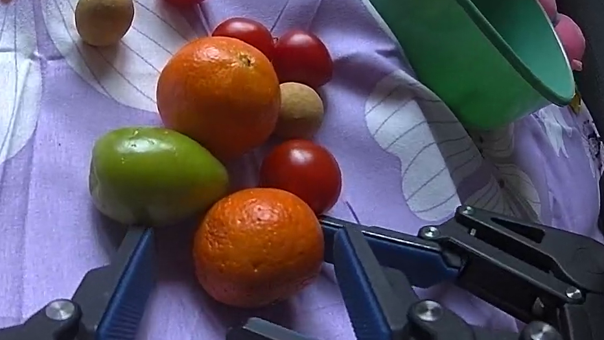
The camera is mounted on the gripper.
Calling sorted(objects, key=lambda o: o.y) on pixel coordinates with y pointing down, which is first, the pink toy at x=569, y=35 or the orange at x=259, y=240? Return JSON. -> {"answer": "the pink toy"}
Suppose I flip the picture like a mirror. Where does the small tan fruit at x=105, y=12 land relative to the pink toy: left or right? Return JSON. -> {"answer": "right"}
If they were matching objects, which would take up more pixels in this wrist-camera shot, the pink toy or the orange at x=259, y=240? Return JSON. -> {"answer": "the orange"}
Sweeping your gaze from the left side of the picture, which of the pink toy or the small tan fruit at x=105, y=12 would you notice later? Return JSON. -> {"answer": "the pink toy"}
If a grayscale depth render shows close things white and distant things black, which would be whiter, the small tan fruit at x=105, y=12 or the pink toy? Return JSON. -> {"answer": "the small tan fruit"}
